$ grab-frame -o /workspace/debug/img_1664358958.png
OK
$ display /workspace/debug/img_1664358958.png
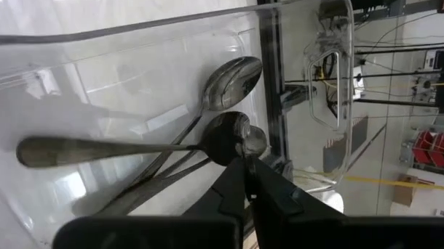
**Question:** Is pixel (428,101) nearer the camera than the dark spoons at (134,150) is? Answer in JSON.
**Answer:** {"value": false}

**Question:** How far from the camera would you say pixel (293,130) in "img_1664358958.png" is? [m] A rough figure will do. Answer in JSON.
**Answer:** {"value_m": 0.31}

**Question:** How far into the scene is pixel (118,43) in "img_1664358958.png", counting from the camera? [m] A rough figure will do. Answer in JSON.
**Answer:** {"value_m": 0.17}

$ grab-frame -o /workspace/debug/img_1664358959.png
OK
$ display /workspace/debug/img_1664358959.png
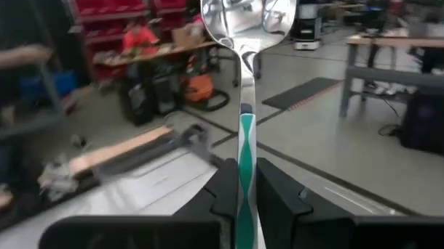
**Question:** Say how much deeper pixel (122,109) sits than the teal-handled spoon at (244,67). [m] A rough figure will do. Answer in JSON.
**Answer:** {"value_m": 3.06}

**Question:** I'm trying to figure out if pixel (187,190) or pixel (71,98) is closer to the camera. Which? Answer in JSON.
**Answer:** {"value": "pixel (187,190)"}

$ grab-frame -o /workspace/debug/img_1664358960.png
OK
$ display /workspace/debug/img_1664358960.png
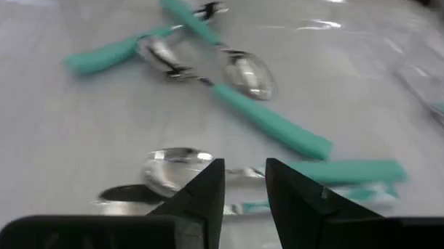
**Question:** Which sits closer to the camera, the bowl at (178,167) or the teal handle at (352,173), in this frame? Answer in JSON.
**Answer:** {"value": "bowl"}

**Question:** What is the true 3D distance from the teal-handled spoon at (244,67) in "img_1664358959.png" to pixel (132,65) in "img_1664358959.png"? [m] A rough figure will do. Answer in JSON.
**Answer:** {"value_m": 3.09}

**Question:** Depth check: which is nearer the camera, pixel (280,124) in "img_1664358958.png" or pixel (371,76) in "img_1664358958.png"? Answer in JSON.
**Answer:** {"value": "pixel (280,124) in \"img_1664358958.png\""}

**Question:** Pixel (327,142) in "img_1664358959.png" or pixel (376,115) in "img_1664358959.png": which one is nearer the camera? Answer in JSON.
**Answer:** {"value": "pixel (327,142) in \"img_1664358959.png\""}

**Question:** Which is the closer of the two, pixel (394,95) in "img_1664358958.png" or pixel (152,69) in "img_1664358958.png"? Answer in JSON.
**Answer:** {"value": "pixel (152,69) in \"img_1664358958.png\""}

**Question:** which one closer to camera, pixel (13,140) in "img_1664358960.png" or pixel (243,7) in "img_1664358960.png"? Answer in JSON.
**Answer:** {"value": "pixel (13,140) in \"img_1664358960.png\""}

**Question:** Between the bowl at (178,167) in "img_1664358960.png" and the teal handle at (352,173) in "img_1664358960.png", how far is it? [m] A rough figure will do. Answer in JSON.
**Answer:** {"value_m": 0.13}

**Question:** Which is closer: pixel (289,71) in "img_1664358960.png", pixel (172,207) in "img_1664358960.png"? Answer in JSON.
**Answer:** {"value": "pixel (172,207) in \"img_1664358960.png\""}

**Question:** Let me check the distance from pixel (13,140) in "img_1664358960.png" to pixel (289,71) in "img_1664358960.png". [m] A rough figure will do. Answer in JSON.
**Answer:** {"value_m": 0.25}

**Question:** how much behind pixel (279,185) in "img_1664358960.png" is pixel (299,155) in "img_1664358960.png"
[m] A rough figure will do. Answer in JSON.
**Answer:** {"value_m": 0.10}

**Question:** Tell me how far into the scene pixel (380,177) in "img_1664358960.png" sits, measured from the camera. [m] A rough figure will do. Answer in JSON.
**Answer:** {"value_m": 0.17}

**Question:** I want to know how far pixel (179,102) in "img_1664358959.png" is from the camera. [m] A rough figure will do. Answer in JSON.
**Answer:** {"value_m": 3.18}

